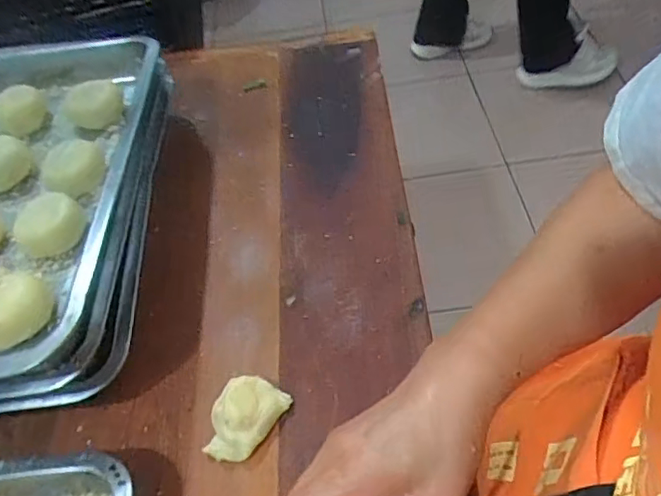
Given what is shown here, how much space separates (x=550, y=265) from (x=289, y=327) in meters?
0.207

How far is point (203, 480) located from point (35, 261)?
21.3cm

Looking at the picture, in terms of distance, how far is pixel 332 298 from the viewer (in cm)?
47.2

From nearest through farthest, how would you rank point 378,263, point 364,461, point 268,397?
point 364,461
point 268,397
point 378,263

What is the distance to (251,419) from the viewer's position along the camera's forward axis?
39.3cm

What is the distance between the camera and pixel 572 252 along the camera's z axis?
35.7 cm

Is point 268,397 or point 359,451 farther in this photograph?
point 268,397

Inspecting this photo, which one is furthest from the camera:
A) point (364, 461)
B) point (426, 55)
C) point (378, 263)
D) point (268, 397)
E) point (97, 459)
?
point (426, 55)

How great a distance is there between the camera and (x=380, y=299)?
462 mm

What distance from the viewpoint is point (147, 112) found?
48.4cm

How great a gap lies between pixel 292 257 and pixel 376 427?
226 mm

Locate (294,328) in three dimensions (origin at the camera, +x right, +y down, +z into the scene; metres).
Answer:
(-0.029, 0.065, 0.456)

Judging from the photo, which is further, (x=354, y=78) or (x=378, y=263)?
(x=354, y=78)

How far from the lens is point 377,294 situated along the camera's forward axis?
46.6 centimetres

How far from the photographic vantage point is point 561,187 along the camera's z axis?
1497 mm

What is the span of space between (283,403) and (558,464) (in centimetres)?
18.8

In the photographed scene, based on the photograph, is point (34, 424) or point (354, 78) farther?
point (354, 78)

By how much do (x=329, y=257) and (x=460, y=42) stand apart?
1.361 metres

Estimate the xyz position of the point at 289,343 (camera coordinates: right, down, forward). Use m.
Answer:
(-0.032, 0.076, 0.444)

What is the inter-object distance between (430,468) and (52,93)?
20.69 inches

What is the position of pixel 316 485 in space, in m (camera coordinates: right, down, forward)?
(-0.008, 0.127, 0.299)

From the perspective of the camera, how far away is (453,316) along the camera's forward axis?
1176 mm

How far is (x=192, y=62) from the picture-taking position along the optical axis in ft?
2.442
